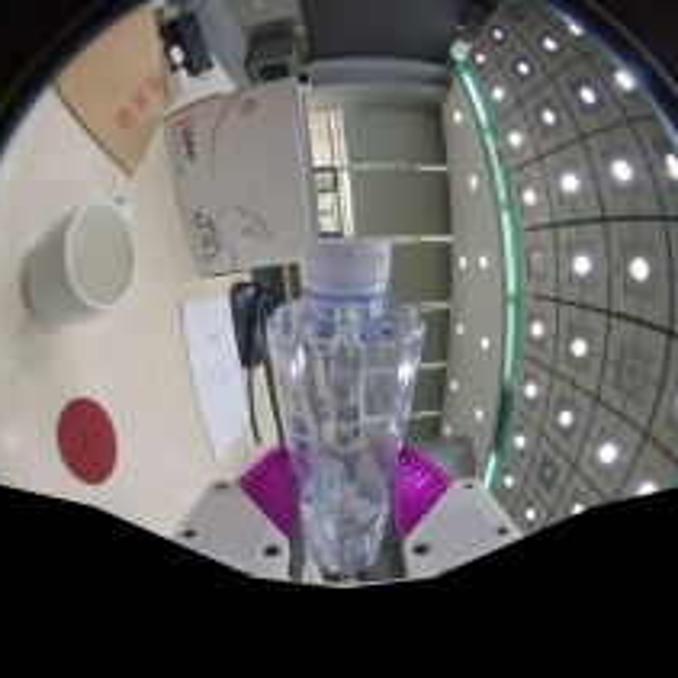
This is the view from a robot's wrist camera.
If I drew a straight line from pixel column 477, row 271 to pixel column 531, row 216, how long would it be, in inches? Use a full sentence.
The distance separating pixel column 477, row 271 and pixel column 531, row 216 is roughly 65.1 inches.

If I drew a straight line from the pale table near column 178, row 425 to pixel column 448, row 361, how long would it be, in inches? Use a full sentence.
The distance separating the pale table near column 178, row 425 and pixel column 448, row 361 is roughly 238.8 inches.

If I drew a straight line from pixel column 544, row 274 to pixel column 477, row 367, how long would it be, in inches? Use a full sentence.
The distance separating pixel column 544, row 274 and pixel column 477, row 367 is roughly 91.3 inches.

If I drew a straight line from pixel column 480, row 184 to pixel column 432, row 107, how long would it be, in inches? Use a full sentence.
The distance separating pixel column 480, row 184 and pixel column 432, row 107 is roughly 81.2 inches.

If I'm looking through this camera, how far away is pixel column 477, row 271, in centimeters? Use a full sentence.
In this image, the depth of pixel column 477, row 271 is roughly 389.6 centimeters.

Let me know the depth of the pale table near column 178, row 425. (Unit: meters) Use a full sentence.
The estimated depth of the pale table near column 178, row 425 from the camera is 0.361 meters.

